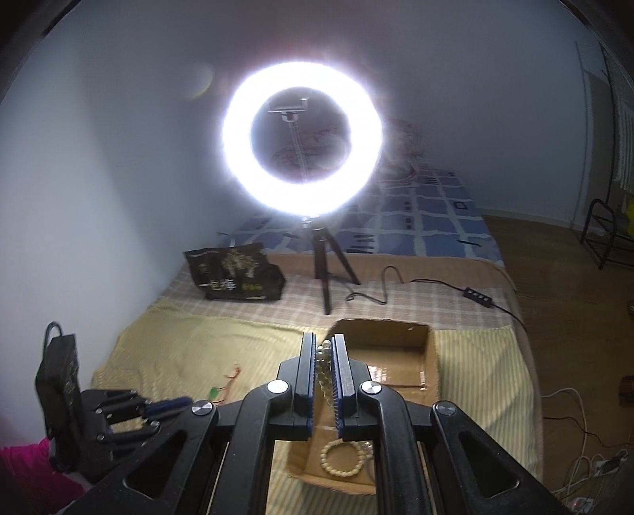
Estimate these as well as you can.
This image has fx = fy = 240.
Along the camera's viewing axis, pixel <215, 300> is 604 mm out.
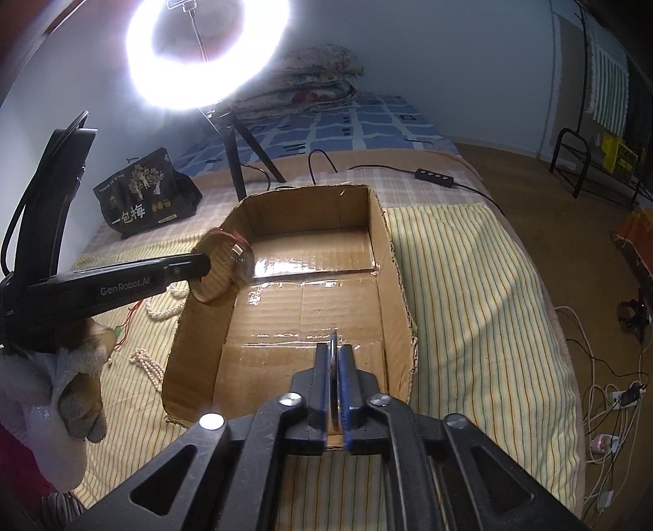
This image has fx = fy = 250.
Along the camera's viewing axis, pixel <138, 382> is 215 mm out.
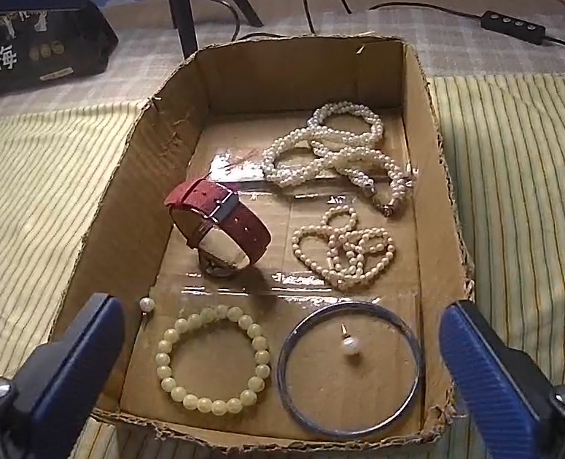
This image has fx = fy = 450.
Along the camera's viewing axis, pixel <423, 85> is 251 mm out.
